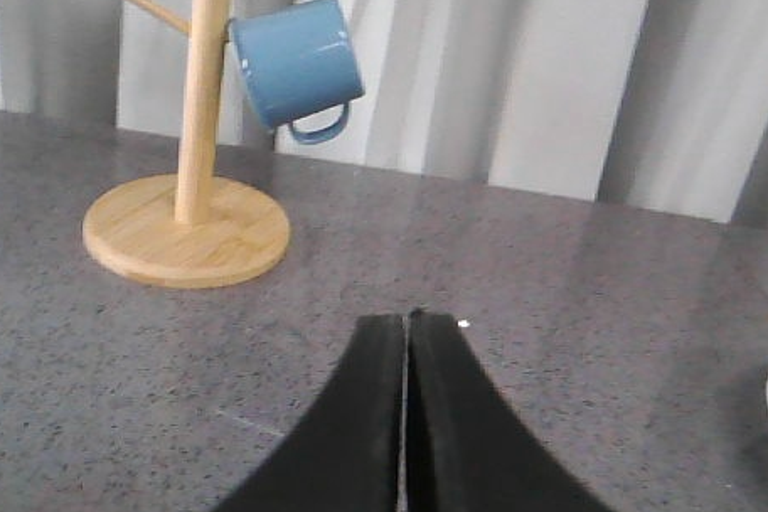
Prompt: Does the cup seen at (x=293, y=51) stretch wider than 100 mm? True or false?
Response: false

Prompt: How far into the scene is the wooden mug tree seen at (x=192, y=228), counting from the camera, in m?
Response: I'd say 0.543 m.

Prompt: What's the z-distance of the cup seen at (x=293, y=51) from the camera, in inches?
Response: Around 19.2 in.

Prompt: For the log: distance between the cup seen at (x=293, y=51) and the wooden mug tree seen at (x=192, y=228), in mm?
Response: Roughly 143 mm.

